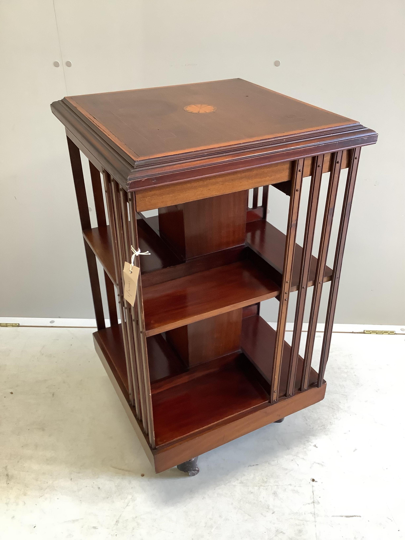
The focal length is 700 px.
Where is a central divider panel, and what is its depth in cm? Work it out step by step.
Position in the image: (189, 245)
Edge pixels: (199, 363), (210, 198)
Apparent size = sqrt((210 - 199)**2 + (363 - 198)**2) = 165 px
True size ~ 38.0 cm
Depth = focal length * true size / apparent size = 700 * 38.0 / 165 = 161.2 cm
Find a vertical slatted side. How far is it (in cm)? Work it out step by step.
Position in the image: (141, 321)
Edge pixels: (130, 193), (152, 446)
Apparent size = sqrt((152 - 130)**2 + (446 - 193)**2) = 254 px
True size ~ 50.4 cm
Depth = focal length * true size / apparent size = 700 * 50.4 / 254 = 138.9 cm
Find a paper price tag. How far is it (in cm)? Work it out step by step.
Position in the image: (130, 283)
Edge pixels: (128, 262), (130, 304)
Apparent size = sqrt((130 - 128)**2 + (304 - 262)**2) = 42 px
True size ~ 8.1 cm
Depth = focal length * true size / apparent size = 700 * 8.1 / 42 = 135.0 cm
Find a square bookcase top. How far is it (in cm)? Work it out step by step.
Position in the image: (197, 117)
Edge pixels: (65, 102), (357, 122)
Apparent size = sqrt((357 - 65)**2 + (122 - 102)**2) = 293 px
True size ~ 60.6 cm
Depth = focal length * true size / apparent size = 700 * 60.6 / 293 = 144.8 cm
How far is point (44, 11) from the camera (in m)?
1.851
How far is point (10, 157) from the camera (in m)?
2.097
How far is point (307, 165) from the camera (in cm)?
140.3
